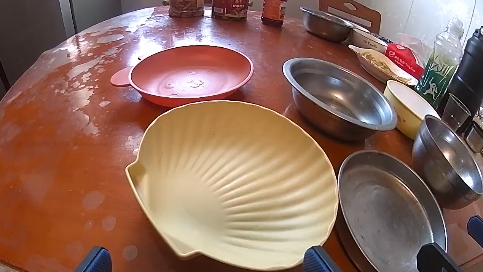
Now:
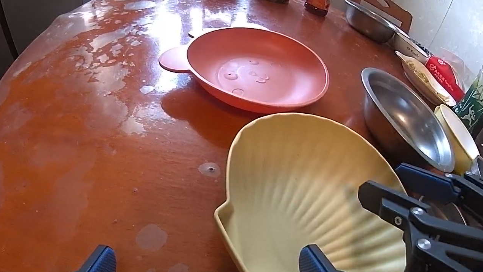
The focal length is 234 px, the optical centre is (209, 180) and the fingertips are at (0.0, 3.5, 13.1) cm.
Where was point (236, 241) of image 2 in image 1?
[145, 194]
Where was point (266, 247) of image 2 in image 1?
[176, 201]
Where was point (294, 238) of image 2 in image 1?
[203, 194]
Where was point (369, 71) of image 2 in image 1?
[294, 60]
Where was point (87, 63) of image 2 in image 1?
[64, 89]
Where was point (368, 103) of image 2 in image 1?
[291, 86]
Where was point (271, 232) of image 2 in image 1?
[182, 189]
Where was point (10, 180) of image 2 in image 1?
[2, 174]
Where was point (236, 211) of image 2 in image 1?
[148, 173]
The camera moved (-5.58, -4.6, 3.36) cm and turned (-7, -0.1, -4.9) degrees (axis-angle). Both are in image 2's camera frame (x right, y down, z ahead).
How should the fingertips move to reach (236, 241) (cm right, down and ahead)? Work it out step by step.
Match in image 1: (145, 194)
Lens distortion: small
Corrected for the turn = (145, 194) rotated by (7, 0.1, 4.9) degrees = (146, 160)
Parallax in x = 146 - 236 = -90 px
Pixels from centre = 146 - 209 = -63 px
Depth = (focal length × move right - pixels from centre × move ahead) / parallax = (234 × (-5.58) - (-63) × 3.36) / (-90) = (-1305.72 - (-211.68)) / (-90) = -1094.04 / (-90) = 12.2 cm
Right of the camera = (x - centre x) × depth / focal length = (236 - 209) × 12.2 / 234 = 1.4 cm
Down from the camera = (y - centre y) × depth / focal length = (241 - 180) × 12.2 / 234 = 3.2 cm
From the fingertips = (right, down, depth) - fingertips = (1.4, 3.2, 12.2) - (0.0, 3.5, 13.1) = (1.4, -0.3, -0.9) cm
Between the fingers? yes
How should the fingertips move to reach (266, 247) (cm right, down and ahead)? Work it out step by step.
Match in image 1: (176, 201)
Lens distortion: small
Corrected for the turn = (176, 201) rotated by (7, 0.1, 4.9) degrees = (176, 170)
Parallax in x = 176 - 266 = -90 px
Pixels from centre = 176 - 209 = -33 px
Depth = (focal length × move right - pixels from centre × move ahead) / parallax = (234 × (-5.58) - (-33) × 3.36) / (-90) = (-1305.72 - (-110.88)) / (-90) = -1194.84 / (-90) = 13.3 cm
Right of the camera ≈ 3.4 cm
Down from the camera ≈ 4.0 cm
From the fingertips = (right, down, depth) - fingertips = (3.4, 4.0, 13.3) - (0.0, 3.5, 13.1) = (3.4, 0.5, 0.2) cm
Between the fingers? maybe
